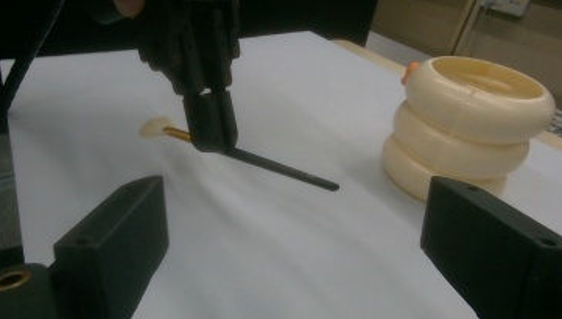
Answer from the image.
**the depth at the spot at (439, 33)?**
Roughly 143.3 cm from the viewpoint.

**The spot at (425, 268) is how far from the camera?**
The camera is 23.2 cm from the spot at (425, 268).

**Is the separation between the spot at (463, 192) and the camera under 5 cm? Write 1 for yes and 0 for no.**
0

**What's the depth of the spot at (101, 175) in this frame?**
The spot at (101, 175) sits about 26.6 cm away.

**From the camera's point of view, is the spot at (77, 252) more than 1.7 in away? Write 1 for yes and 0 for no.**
1

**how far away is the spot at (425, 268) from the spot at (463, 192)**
About 16.6 cm.

